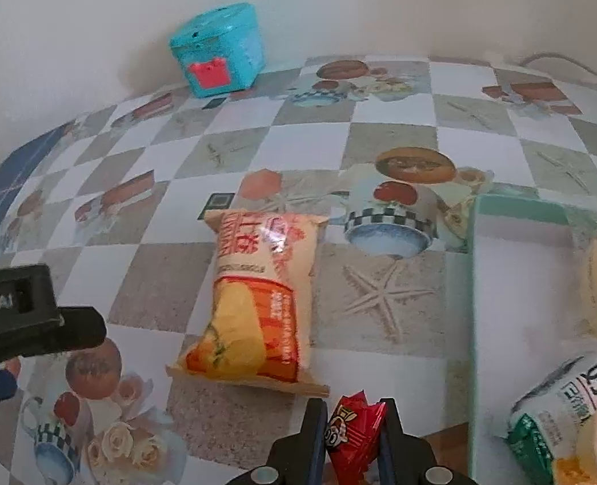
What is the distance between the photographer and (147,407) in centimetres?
15.4

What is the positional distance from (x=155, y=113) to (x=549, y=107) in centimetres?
41.0

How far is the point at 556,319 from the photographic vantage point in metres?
0.134

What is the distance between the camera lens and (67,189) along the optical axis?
32.3 centimetres

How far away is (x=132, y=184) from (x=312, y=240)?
20.0 cm

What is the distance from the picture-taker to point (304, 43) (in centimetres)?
36.2

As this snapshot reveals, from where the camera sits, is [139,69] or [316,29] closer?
[316,29]

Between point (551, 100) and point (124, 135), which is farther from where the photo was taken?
point (124, 135)

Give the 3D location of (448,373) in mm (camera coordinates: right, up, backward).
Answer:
(65, -56, -135)

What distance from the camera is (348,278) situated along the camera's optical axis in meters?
0.176

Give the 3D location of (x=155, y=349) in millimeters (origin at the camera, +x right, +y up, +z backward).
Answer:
(-79, -54, -174)

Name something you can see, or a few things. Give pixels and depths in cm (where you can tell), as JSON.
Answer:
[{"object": "small red snack packet", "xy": [355, 439], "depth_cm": 9.4}, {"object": "orange snack bag", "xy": [257, 302], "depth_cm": 13.7}, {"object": "teal tray", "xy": [475, 313]}, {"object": "turquoise toy box", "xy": [217, 51], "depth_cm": 30.6}]

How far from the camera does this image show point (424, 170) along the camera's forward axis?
0.710ft

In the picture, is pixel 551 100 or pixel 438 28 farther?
pixel 438 28

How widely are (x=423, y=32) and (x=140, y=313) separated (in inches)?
14.76

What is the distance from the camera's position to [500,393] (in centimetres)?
12.0

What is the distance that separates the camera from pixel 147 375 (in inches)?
6.52

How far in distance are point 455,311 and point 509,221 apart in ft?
0.190
